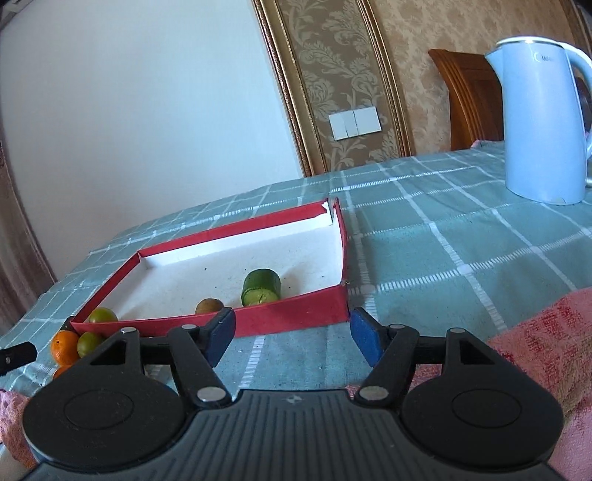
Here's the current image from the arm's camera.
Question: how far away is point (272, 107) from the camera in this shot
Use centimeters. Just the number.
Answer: 83.3

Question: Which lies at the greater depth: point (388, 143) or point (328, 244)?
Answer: point (388, 143)

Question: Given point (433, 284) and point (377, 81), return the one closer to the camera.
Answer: point (433, 284)

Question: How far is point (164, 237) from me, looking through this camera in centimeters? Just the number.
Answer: 53.2

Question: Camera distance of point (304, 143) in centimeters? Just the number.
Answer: 80.4

